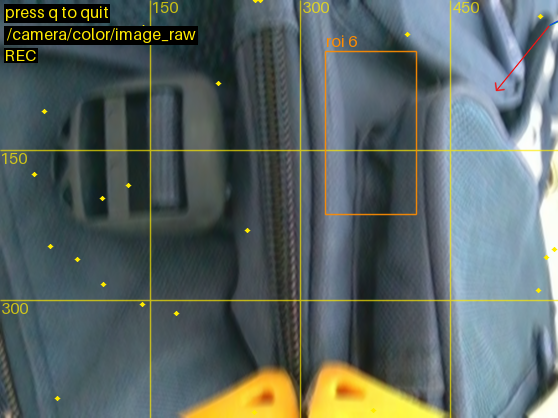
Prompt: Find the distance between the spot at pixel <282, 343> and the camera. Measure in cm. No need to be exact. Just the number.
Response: 9

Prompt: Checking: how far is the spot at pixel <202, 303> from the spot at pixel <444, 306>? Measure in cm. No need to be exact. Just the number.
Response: 6

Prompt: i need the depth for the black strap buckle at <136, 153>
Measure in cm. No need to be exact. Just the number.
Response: 11

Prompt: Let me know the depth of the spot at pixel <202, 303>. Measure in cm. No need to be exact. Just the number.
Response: 13

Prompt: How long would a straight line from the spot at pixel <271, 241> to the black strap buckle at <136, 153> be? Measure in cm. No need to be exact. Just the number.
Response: 4

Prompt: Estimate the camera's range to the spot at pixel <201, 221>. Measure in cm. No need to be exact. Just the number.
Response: 10

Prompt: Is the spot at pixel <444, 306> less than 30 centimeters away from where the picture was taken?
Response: yes

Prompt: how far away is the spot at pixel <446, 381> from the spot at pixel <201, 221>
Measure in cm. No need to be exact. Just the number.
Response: 7

